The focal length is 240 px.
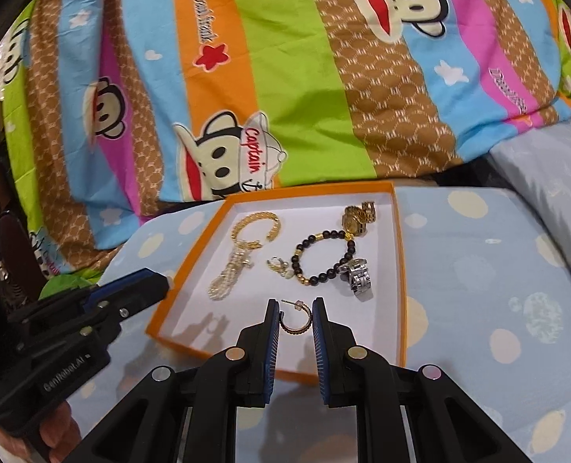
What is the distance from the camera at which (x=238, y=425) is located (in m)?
0.128

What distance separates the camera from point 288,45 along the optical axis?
34.0 centimetres

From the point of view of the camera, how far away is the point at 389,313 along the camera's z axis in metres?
0.164

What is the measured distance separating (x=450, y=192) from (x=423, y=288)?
149 millimetres

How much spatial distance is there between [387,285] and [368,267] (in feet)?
0.084

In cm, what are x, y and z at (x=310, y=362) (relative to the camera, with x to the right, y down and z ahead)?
(1.7, 9.3, 15.5)

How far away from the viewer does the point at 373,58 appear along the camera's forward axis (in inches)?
12.38

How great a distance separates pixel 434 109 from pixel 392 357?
350 millimetres

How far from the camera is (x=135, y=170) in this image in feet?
1.654

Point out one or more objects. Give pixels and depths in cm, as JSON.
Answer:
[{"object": "orange box", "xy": [400, 259], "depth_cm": 17.3}]

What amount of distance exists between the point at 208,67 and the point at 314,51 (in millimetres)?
194

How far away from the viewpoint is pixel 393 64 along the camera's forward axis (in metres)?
0.303

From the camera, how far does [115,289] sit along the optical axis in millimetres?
115

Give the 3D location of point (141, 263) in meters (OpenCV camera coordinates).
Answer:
(-0.220, 0.045, 0.321)

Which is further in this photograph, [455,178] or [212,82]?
[212,82]

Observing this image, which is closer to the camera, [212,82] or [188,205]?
[212,82]

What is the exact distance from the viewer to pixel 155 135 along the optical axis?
455mm

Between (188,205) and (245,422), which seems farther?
(188,205)
